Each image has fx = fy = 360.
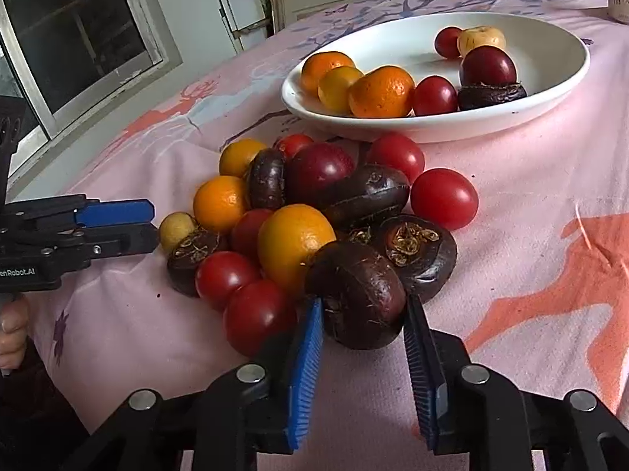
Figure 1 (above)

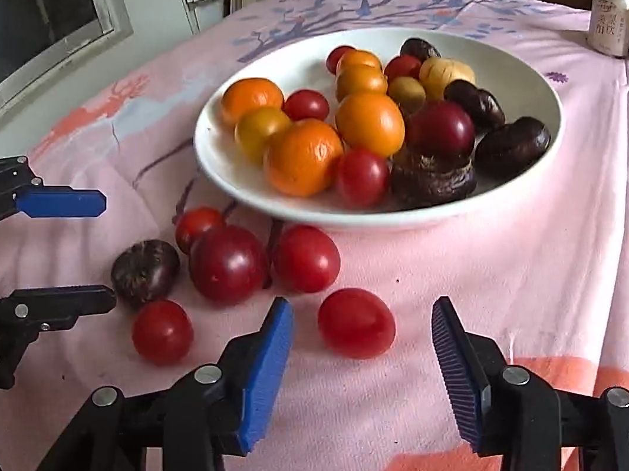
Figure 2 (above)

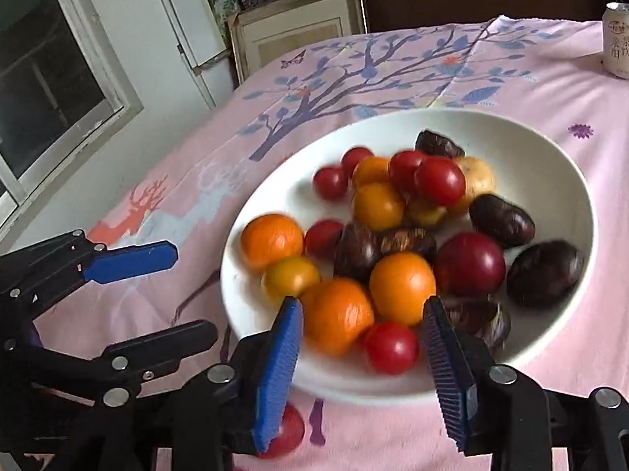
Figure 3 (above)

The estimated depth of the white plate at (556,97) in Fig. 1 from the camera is 7.2 in.
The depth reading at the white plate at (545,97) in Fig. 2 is 8.9 in.
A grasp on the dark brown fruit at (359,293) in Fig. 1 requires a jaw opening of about 1.0 in.
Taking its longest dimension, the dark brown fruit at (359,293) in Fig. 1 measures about 1.5 in.
